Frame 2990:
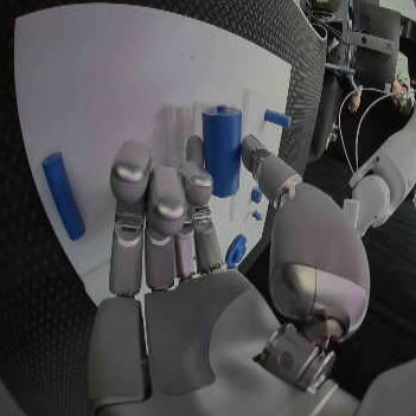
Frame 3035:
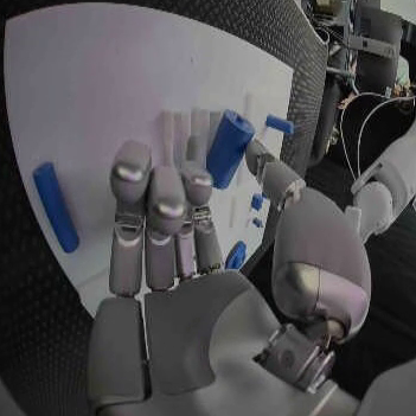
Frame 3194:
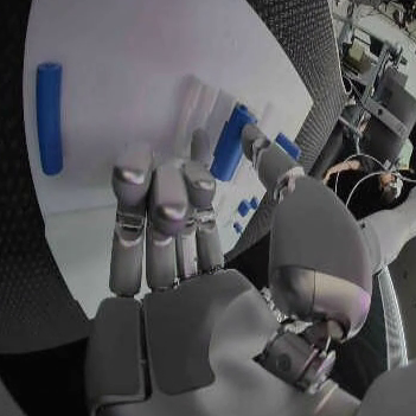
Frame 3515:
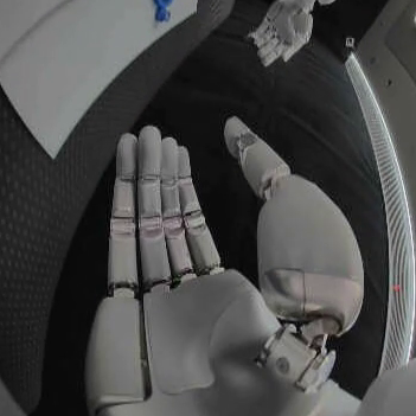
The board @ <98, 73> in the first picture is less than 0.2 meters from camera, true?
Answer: Yes
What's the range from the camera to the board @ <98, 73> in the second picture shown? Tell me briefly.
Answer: Approximately 0.074 meters.
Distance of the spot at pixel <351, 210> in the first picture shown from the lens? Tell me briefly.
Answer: I'd say 0.219 meters.
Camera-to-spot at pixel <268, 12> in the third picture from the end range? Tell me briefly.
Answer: Close to 0.137 meters.
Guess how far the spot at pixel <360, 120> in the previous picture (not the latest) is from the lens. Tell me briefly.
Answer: The depth is 0.726 meters.
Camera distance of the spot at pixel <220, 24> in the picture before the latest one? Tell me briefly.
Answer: Maybe 0.083 meters.
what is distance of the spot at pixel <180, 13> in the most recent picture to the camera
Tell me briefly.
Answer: It's 0.221 meters away.
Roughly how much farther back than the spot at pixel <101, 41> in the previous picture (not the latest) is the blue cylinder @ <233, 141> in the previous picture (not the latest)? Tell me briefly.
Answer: Depth difference is 0.077 meters.
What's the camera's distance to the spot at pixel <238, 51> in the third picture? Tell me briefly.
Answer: About 0.105 meters from the camera.
